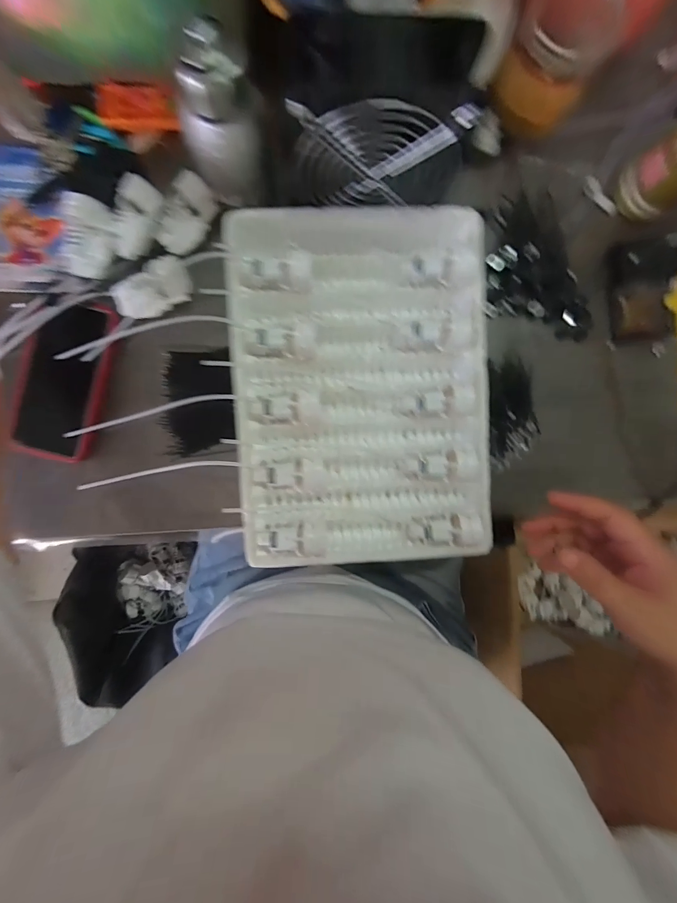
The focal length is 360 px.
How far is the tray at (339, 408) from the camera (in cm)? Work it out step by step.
Opposite edges: (355, 209), (355, 562)
Actual size ~ 35.7 cm
Size in pixels = 562 - 209 = 353 px
Depth = focal length * actual size / size in pixels = 360 * 35.7 / 353 = 36.4 cm
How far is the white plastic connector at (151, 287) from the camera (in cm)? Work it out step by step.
Opposite edges: (116, 310), (188, 271)
Actual size ~ 7.9 cm
Size in pixels = sqrt((188 - 116)**2 + (310 - 271)**2) = 82 px
Depth = focal length * actual size / size in pixels = 360 * 7.9 / 82 = 34.7 cm
